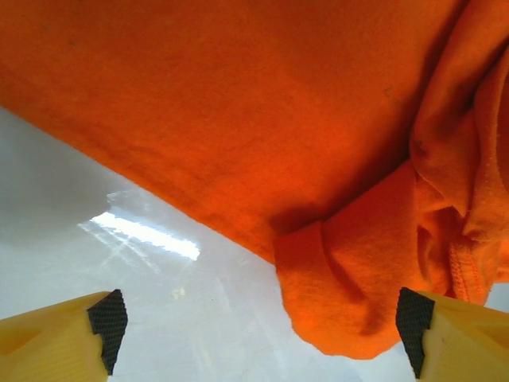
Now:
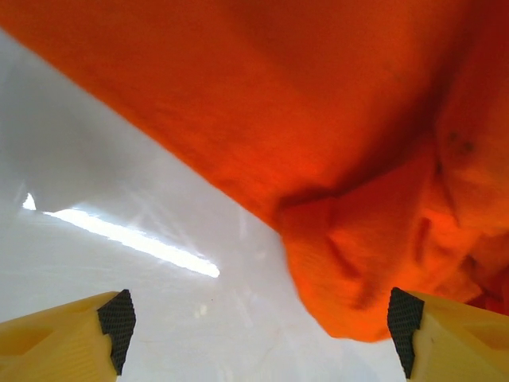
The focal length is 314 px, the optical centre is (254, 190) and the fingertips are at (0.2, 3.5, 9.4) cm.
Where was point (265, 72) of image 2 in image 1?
[254, 105]
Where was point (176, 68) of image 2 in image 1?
[153, 104]
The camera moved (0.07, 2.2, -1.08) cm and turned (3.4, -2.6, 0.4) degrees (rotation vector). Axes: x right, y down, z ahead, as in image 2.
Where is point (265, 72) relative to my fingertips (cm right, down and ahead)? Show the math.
Same point in image 1: (254, 105)
Lens distortion: small
Corrected for the turn = (254, 105) rotated by (-3.4, 2.6, -0.4) degrees = (268, 125)
Disparity in y = 125 - 72 = 53 px
Pixels from centre = 125 - 190 = -65 px
Depth = (focal length · move down - pixels from centre · move ahead) / disparity = (314 · 2.2 - (-65) · (-1.08)) / 53 = (690.8 - 70.2) / 53 = 620.6 / 53 = 11.7 cm
Right of the camera = (x - centre x) · depth / focal length = (265 - 254) · 11.7 / 314 = 0.4 cm
Down from the camera = (y - centre y) · depth / focal length = (72 - 190) · 11.7 / 314 = -4.4 cm
From the fingertips = (right, down, depth) - fingertips = (0.4, -4.4, 11.7) - (0.2, 3.5, 9.4) = (0.2, -7.9, 2.3) cm
Between the fingers? no
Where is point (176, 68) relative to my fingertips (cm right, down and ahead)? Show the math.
Same point in image 1: (153, 104)
Lens distortion: small
Corrected for the turn = (153, 104) rotated by (-3.4, 2.6, -0.4) degrees = (169, 125)
Disparity in y = 125 - 68 = 57 px
Pixels from centre = 125 - 190 = -65 px
Depth = (focal length · move down - pixels from centre · move ahead) / disparity = (314 · 2.2 - (-65) · (-1.08)) / 57 = (690.8 - 70.2) / 57 = 620.6 / 57 = 10.9 cm
Right of the camera = (x - centre x) · depth / focal length = (176 - 254) · 10.9 / 314 = -2.7 cm
Down from the camera = (y - centre y) · depth / focal length = (68 - 190) · 10.9 / 314 = -4.2 cm
From the fingertips = (right, down, depth) - fingertips = (-2.7, -4.2, 10.9) - (0.2, 3.5, 9.4) = (-2.9, -7.7, 1.5) cm
Between the fingers? no
